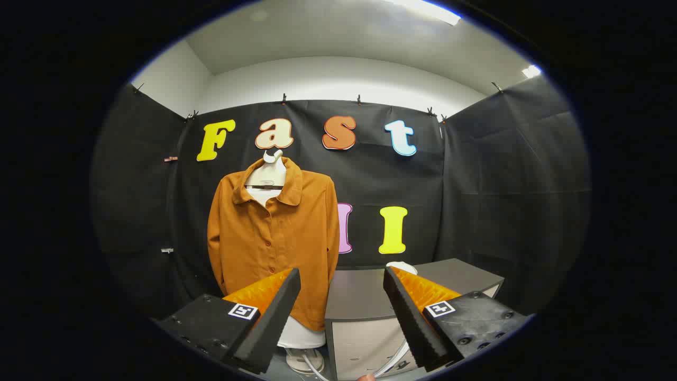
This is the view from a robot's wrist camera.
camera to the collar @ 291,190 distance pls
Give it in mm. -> Looks like 486 mm.
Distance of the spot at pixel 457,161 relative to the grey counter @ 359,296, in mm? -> 1084 mm
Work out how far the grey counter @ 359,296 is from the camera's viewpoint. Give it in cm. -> The grey counter @ 359,296 sits about 40 cm away.
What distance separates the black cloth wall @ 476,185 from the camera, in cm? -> Depth: 83 cm.
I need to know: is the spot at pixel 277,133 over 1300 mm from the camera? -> No.
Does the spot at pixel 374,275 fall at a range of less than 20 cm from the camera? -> No.
